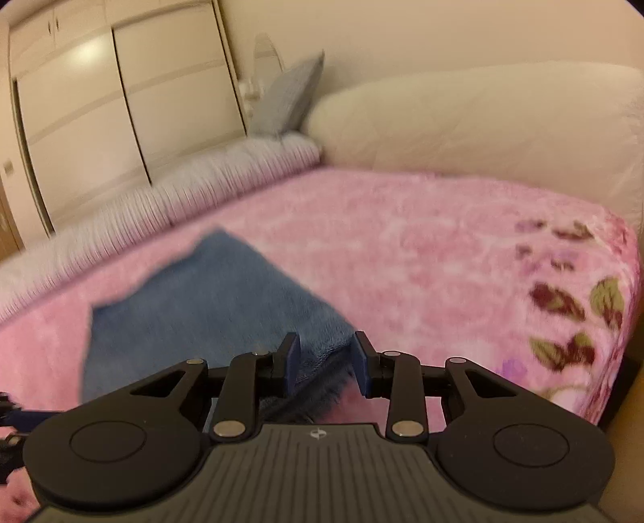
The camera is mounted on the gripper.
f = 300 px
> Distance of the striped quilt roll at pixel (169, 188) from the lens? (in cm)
roughly 82.5 cm
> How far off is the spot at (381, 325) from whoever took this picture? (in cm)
roughly 25.6 cm
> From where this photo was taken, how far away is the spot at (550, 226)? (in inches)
roughly 11.6 in
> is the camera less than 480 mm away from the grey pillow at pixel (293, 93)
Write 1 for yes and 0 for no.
0
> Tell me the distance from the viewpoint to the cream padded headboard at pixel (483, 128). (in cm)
roughly 46.9 cm
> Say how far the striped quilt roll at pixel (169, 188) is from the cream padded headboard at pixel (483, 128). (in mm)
roughly 860 mm
